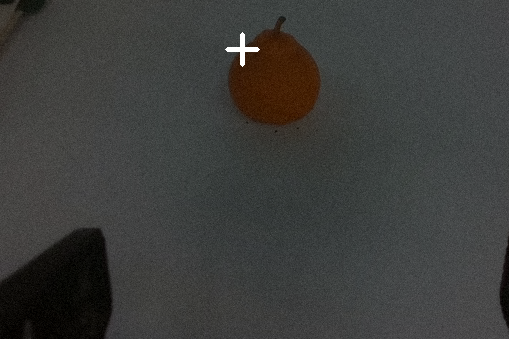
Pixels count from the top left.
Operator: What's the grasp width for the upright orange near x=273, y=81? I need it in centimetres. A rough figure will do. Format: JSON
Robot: {"value_cm": 8}
